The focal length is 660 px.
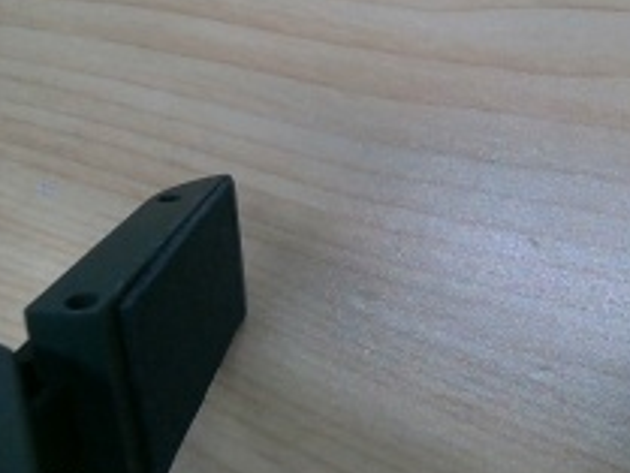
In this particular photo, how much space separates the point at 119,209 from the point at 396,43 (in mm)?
58

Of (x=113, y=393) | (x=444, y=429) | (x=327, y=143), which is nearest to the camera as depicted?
(x=113, y=393)

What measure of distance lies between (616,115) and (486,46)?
0.028 m

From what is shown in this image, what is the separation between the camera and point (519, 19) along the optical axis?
0.400 ft

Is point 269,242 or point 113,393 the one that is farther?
point 269,242

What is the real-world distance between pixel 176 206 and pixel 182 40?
0.062 metres

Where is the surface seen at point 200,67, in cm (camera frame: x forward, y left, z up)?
(12.7, 2.1, 3.2)

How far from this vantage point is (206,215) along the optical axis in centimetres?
7.8

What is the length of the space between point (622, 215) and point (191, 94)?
80 millimetres

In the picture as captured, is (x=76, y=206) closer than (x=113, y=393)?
No

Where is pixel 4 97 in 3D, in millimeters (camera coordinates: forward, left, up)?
(131, 56, 26)

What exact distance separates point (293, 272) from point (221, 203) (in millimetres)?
29

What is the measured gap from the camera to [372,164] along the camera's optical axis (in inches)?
4.45

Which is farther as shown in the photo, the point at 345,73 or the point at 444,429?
the point at 345,73

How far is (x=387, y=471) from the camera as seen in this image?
0.303 feet

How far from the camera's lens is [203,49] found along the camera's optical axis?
0.422ft

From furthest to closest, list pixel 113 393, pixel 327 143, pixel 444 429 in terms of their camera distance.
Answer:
pixel 327 143, pixel 444 429, pixel 113 393

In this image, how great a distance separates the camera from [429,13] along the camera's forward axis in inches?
4.94

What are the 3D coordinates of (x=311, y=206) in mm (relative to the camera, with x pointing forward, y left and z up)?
(111, 0, 5)

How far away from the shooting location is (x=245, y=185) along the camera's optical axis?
0.115 m

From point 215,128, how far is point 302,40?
0.96 inches

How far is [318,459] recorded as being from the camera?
9.5 cm

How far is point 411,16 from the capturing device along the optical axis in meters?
0.125
